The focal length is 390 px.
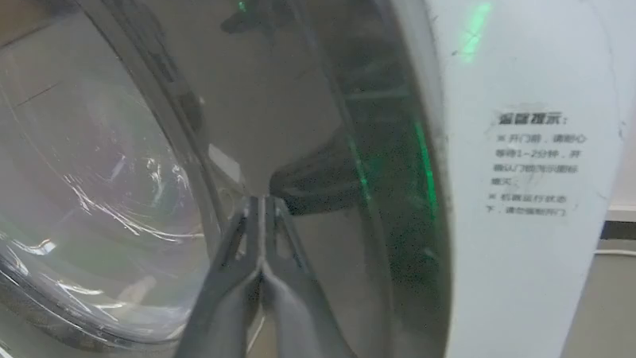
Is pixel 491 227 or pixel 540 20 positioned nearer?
pixel 540 20

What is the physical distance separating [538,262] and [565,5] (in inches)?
4.25

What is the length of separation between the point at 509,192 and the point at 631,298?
663 millimetres

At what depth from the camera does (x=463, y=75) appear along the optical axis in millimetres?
154

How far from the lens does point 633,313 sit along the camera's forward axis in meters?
0.646

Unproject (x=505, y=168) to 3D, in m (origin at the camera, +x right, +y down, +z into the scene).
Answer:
(0.073, -0.004, 0.169)

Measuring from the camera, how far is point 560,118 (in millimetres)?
155

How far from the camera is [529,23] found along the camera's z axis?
141 millimetres

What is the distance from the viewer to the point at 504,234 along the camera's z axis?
18.5 cm

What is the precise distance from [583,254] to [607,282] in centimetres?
64.3

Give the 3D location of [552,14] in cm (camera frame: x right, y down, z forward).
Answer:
(7.5, -5.3, 13.9)

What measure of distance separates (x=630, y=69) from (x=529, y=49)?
0.031 m

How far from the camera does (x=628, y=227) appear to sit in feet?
2.460

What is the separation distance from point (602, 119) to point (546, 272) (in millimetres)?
74

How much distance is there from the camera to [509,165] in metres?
0.168

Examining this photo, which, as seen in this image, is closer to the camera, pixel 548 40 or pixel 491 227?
pixel 548 40

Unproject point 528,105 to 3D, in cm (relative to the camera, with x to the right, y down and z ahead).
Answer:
(7.5, -2.7, 15.5)

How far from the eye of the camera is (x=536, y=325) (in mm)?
209

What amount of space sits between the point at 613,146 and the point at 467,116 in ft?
0.165

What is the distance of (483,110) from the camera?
159 mm
